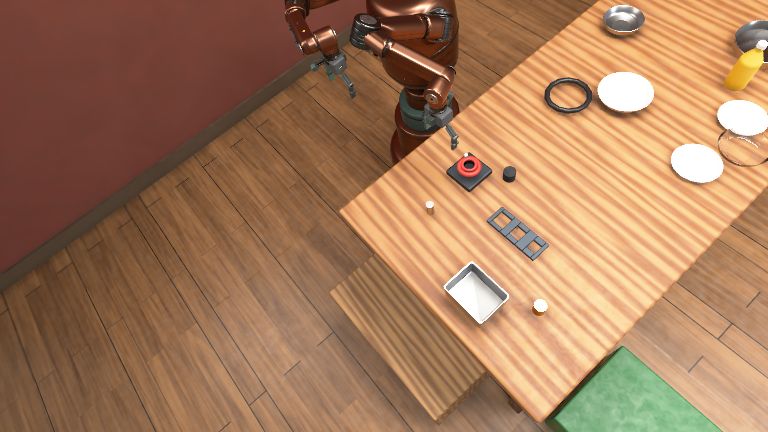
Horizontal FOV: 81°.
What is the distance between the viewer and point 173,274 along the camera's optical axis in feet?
9.679

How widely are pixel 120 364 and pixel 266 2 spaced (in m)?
2.463

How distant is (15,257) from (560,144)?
3431mm

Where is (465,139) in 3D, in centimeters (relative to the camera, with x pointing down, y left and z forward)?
(-33.9, -36.1, 200.9)

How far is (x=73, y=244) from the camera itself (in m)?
3.193

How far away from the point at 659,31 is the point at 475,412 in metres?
2.036

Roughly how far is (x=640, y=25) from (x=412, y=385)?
196.8 centimetres

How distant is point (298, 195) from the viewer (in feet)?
10.113

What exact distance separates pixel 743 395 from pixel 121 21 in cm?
372.5

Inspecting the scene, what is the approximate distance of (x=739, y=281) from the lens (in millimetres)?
2383

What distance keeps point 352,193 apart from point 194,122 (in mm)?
1283

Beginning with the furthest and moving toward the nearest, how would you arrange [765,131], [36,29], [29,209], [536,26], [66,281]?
[536,26] > [66,281] > [29,209] > [36,29] > [765,131]

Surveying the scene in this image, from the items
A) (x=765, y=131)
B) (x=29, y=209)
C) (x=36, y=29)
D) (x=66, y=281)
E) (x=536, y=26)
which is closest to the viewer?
(x=765, y=131)

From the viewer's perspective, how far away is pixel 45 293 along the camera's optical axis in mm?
3040

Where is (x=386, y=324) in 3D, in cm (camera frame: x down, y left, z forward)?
(52.8, -1.2, 220.9)

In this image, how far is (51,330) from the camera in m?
2.901

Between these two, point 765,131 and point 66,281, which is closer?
point 765,131

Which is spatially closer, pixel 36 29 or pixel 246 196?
pixel 36 29

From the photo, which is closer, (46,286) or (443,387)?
(443,387)

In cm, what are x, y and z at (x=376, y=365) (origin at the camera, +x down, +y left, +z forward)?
(81.6, 4.1, 247.8)

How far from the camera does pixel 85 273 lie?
10.050ft

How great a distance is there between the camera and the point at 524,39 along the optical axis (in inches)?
134.47

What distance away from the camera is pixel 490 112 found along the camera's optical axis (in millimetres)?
2056
